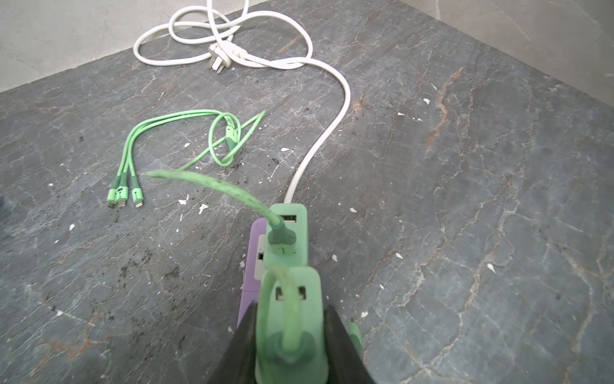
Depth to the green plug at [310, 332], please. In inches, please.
3.1 inches

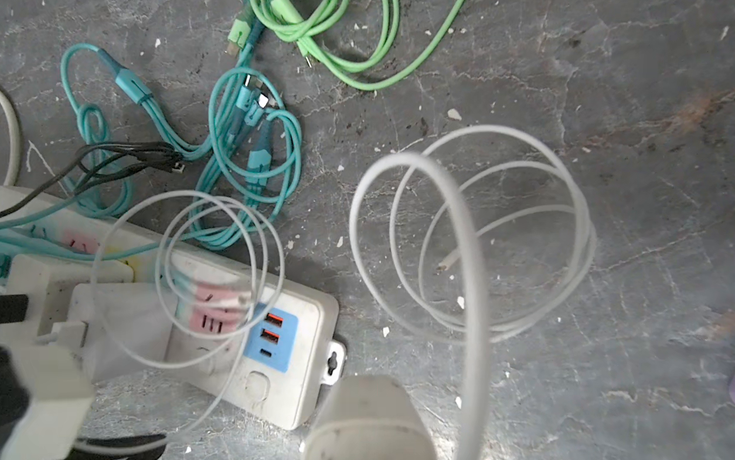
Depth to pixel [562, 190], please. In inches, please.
8.7 inches

